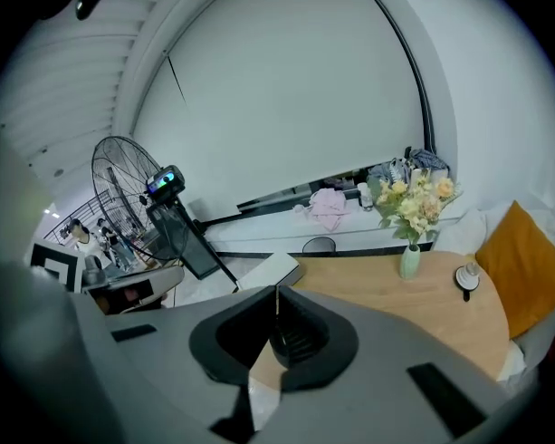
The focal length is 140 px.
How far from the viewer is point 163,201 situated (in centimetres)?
57.0

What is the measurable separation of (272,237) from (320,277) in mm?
691

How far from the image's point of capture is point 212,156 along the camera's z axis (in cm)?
110.6

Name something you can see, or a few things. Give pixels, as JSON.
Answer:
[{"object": "table", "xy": [415, 301]}]

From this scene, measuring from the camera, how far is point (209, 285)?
134.9 cm

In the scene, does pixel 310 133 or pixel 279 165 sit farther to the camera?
pixel 279 165

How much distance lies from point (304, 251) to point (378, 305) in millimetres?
709

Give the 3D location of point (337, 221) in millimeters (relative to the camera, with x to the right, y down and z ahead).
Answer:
(387, -4, 843)

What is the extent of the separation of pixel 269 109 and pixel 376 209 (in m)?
0.945

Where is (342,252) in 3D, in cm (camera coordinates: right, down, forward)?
(46.8, 21.8, 91.5)

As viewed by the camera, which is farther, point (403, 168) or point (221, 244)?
point (221, 244)

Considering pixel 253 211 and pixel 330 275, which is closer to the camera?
pixel 330 275

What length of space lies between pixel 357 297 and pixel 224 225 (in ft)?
5.116

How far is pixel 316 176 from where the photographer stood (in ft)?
2.984

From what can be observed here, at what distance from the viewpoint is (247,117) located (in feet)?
2.703

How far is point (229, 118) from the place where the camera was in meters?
0.863

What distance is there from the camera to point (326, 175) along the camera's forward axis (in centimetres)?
88.2

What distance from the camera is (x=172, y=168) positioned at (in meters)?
0.557
